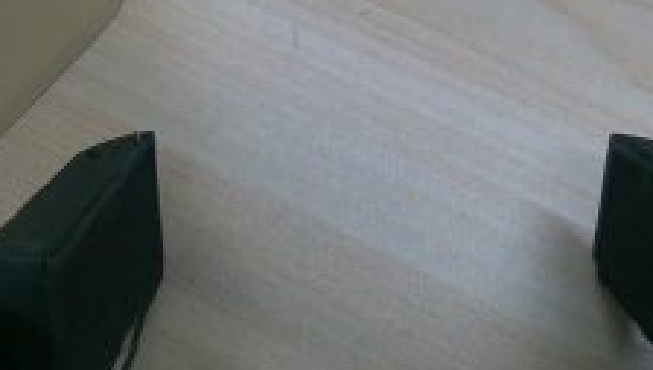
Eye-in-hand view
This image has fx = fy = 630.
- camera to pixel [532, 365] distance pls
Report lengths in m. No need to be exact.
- 0.13m.
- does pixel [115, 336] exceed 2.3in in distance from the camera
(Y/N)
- Y.
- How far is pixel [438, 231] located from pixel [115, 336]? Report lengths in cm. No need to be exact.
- 8cm.
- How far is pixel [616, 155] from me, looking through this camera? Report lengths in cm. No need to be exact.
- 9cm.
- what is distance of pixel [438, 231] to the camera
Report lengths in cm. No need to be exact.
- 14cm.
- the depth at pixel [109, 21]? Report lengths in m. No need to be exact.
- 0.16m.
